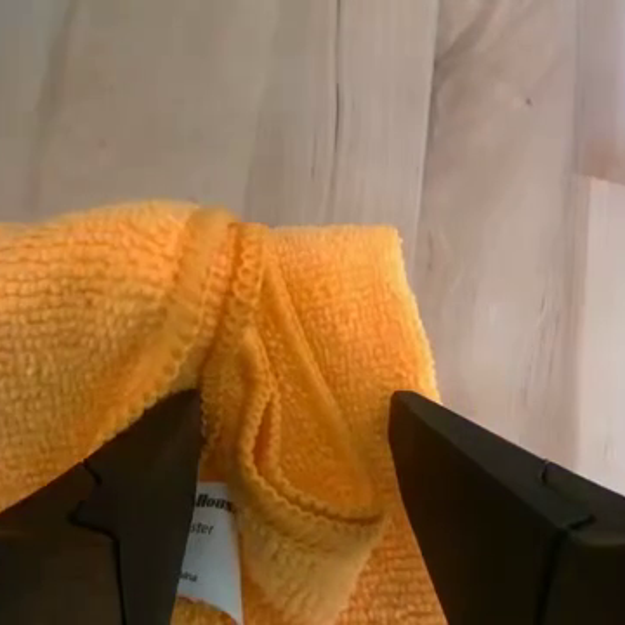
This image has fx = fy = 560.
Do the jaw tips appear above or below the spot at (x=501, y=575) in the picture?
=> Above.
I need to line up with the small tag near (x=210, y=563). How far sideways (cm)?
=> 1.8 centimetres to the left.
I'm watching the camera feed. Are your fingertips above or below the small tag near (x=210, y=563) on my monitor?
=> Above.
